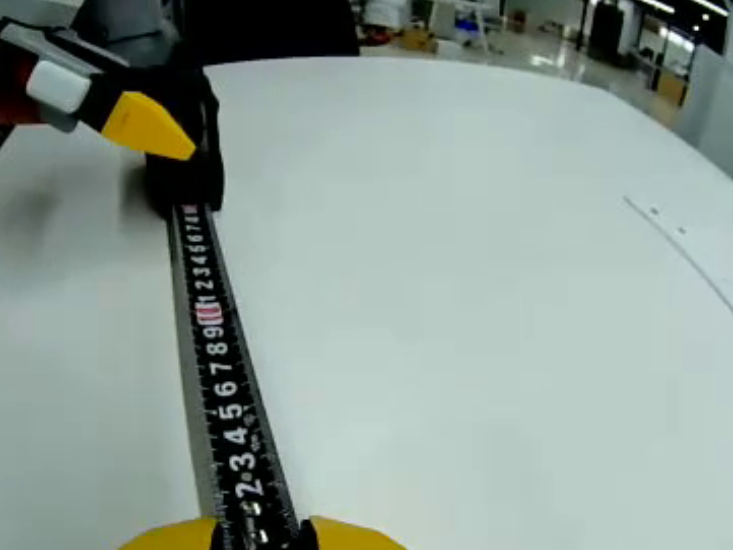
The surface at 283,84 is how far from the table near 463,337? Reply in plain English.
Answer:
39.2 centimetres
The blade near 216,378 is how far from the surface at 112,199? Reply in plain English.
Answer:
17.3 centimetres
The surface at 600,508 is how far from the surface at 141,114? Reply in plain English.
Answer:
27.3 centimetres
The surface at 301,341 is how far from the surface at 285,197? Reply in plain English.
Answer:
11.1 centimetres
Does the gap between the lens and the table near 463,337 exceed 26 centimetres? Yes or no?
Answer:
no
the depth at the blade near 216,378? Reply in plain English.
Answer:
Roughly 14.5 centimetres from the viewpoint.
